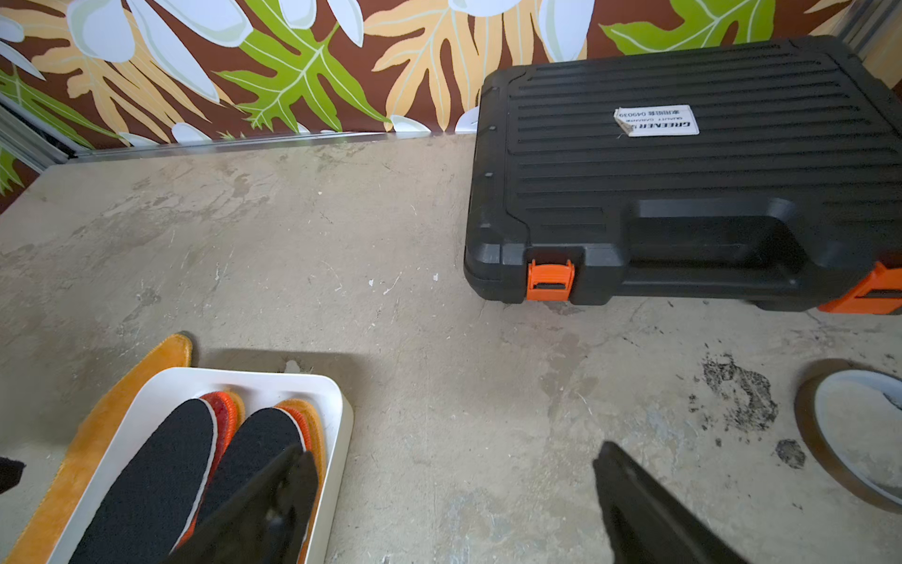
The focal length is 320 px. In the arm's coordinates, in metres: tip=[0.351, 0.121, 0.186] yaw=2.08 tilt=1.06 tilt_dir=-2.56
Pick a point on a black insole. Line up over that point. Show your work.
Black insole: at (142, 515)
Where the gripper would land: (479, 489)
Offset right in the image ≈ -0.245 m
Offset up in the image ≈ -0.018 m
Image right, in the arm's axes = (cos(yaw), sin(yaw)) = (cos(2.08), sin(2.08)) = (-0.487, 0.873)
Image up, in the arm's axes = (-sin(yaw), cos(yaw)) = (-0.873, -0.487)
Move = offset right × image right + offset up × image up = -0.245 × (-0.487, 0.873) + (-0.018) × (-0.873, -0.487) = (0.135, -0.205) m
New position = tip + move = (0.351, 0.121) + (0.135, -0.205) = (0.486, -0.084) m
Distance to move = √(0.135² + (-0.205)²) = 0.245 m
Lined up before moving (within 0.02 m)? 0.245 ≥ 0.02, so no
